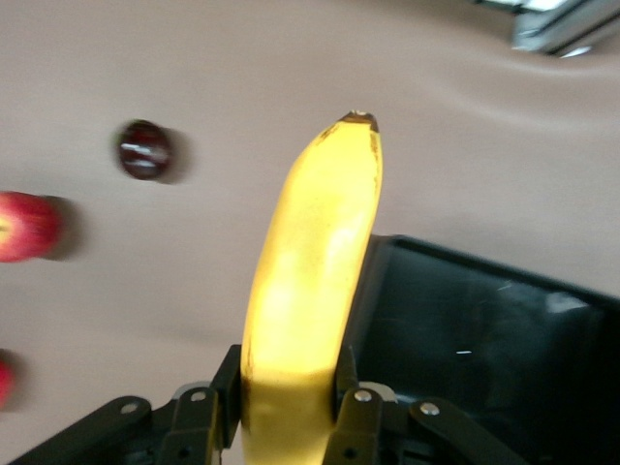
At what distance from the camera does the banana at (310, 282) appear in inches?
4.7
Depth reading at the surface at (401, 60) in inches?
16.6
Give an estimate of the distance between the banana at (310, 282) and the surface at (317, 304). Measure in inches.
0.3
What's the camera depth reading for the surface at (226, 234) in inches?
17.1
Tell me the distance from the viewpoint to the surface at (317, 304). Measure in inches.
4.7
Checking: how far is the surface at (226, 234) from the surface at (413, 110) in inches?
10.1
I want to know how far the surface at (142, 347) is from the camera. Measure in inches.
17.5
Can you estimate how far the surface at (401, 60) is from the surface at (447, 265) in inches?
9.5
